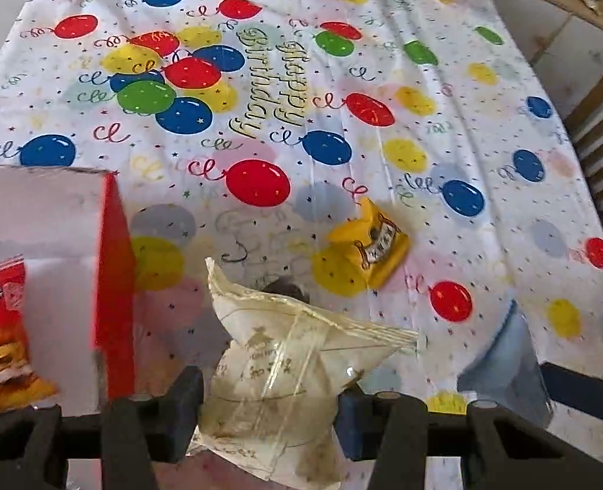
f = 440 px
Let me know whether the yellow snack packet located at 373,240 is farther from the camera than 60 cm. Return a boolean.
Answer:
false
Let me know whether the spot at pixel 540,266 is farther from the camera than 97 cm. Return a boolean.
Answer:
false
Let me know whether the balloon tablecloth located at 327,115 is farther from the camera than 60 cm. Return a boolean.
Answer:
false
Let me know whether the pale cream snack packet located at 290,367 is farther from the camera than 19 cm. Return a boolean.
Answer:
false
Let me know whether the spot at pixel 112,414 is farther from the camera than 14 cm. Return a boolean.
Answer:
false
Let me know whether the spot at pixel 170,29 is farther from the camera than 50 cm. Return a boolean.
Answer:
false
